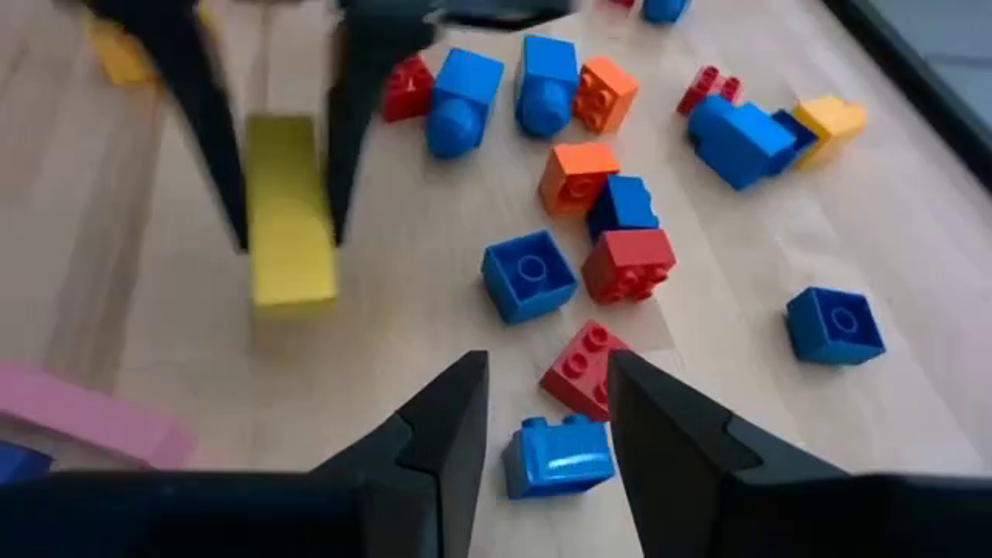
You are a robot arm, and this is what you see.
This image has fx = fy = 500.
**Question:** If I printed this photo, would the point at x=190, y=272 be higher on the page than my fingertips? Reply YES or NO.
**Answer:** YES

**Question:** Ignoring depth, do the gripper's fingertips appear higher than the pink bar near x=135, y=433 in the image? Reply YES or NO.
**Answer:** YES

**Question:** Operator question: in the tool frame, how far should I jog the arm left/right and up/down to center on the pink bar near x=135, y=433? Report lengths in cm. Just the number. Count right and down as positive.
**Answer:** [-12.6, 4.5]

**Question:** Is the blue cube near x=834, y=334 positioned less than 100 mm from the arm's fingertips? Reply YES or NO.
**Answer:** NO

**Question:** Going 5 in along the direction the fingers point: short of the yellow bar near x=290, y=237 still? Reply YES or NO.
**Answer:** NO

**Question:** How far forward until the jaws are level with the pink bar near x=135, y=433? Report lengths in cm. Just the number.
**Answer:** 3.5

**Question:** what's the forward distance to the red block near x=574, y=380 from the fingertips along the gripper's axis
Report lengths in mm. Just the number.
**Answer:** 80

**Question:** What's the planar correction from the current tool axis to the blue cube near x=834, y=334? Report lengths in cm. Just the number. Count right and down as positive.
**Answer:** [15.3, 5.4]

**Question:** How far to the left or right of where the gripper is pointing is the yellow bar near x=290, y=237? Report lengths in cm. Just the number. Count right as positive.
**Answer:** -7.5

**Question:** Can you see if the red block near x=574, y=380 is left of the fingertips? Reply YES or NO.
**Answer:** NO

